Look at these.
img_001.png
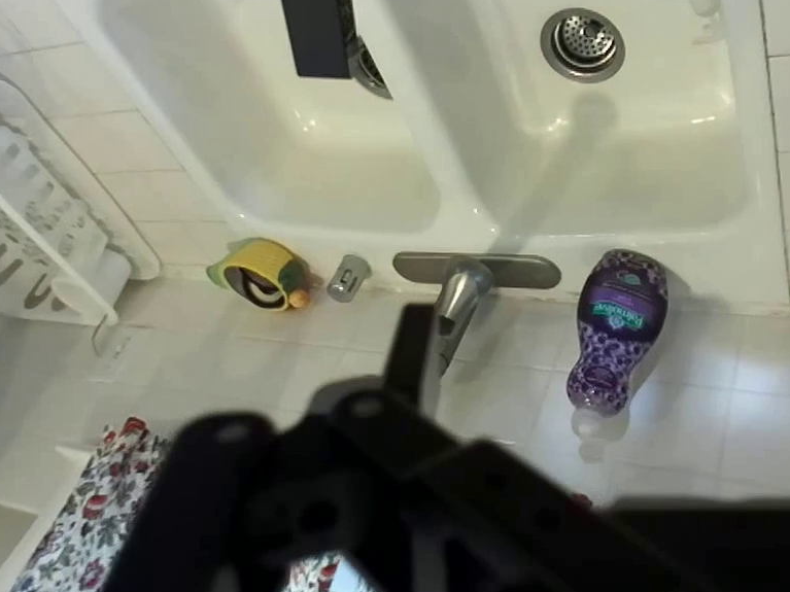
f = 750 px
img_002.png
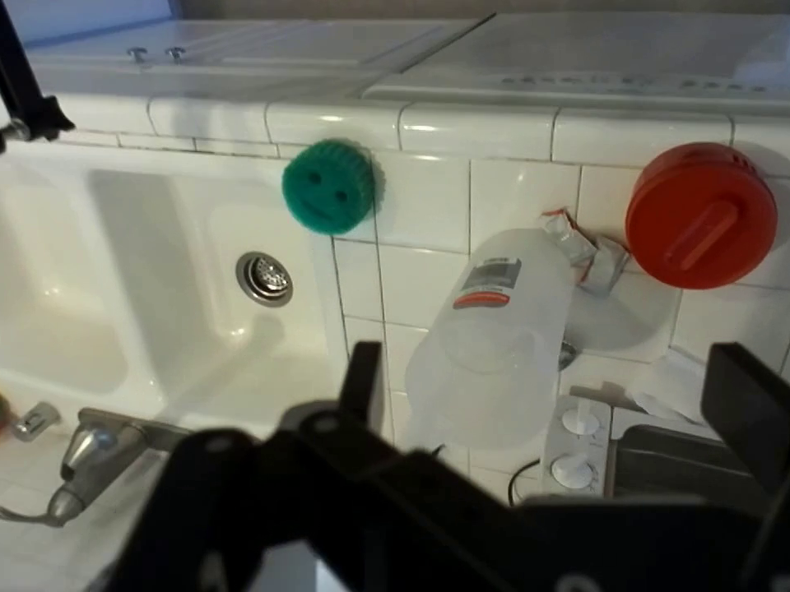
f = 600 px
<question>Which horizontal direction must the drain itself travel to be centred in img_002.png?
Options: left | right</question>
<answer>right</answer>
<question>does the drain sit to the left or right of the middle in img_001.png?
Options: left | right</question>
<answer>right</answer>
